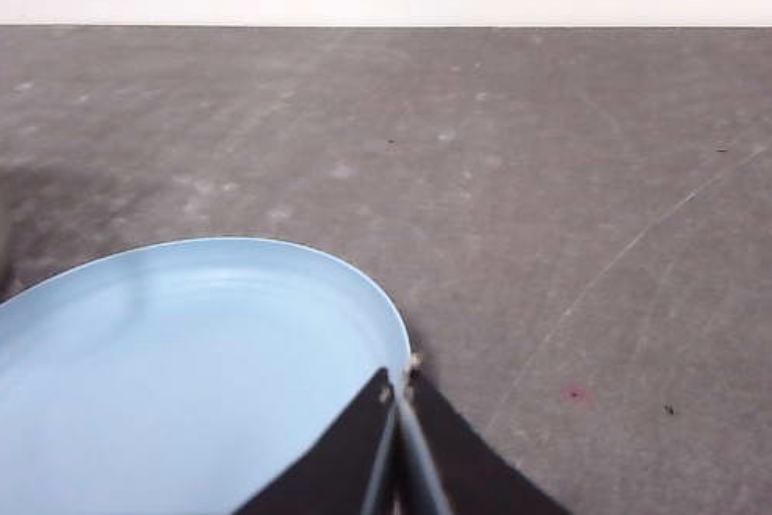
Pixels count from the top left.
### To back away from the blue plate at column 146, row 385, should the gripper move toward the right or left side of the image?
right

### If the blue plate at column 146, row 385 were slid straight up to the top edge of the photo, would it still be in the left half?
yes

